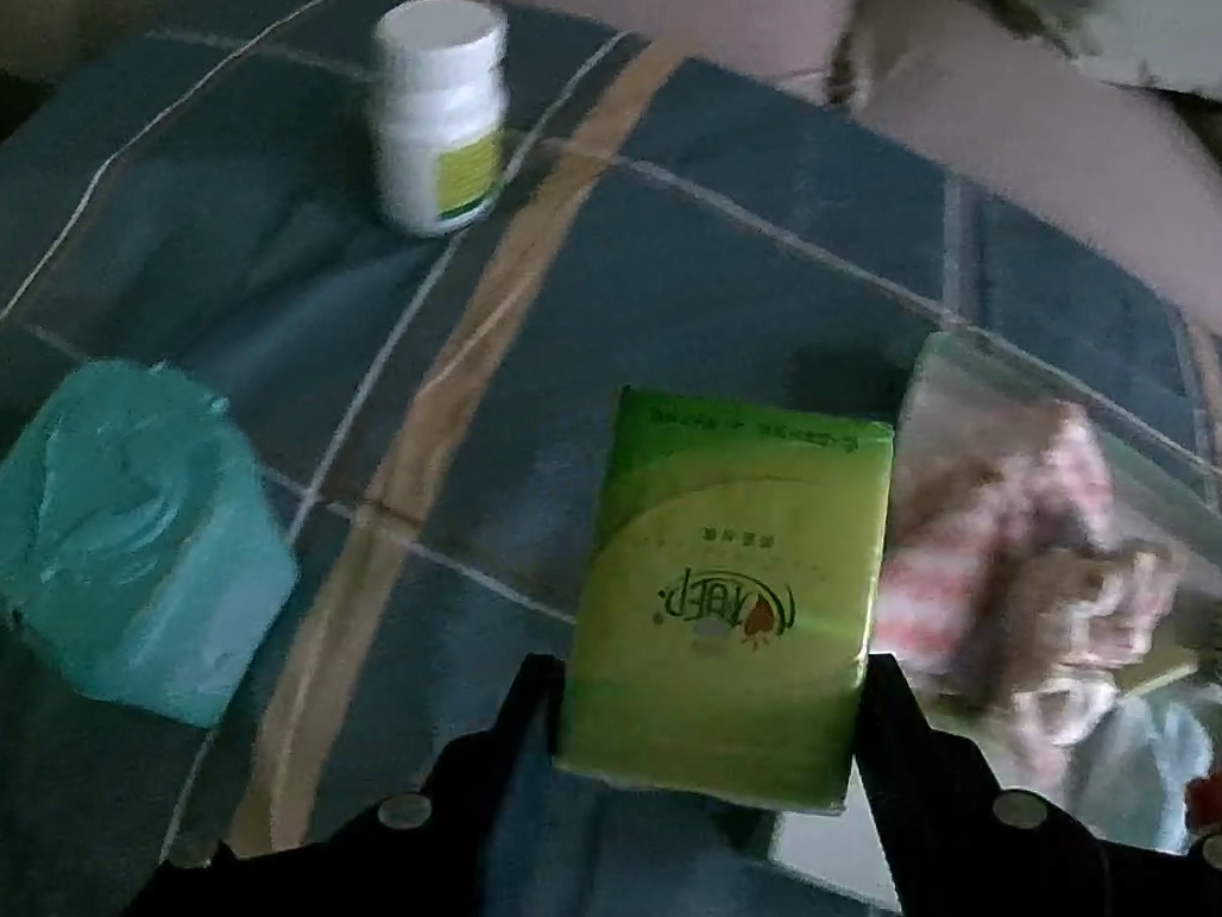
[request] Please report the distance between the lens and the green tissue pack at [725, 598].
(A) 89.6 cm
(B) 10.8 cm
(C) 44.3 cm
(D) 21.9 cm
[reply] B
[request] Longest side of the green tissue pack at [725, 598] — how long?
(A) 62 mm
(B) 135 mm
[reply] A
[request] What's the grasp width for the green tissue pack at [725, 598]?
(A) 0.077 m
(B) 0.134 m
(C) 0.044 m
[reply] C
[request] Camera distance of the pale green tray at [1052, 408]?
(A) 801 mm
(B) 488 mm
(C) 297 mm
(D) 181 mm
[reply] C
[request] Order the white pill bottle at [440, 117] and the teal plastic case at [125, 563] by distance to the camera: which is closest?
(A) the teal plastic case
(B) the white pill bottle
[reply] A
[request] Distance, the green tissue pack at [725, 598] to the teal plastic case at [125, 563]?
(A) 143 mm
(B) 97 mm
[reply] A
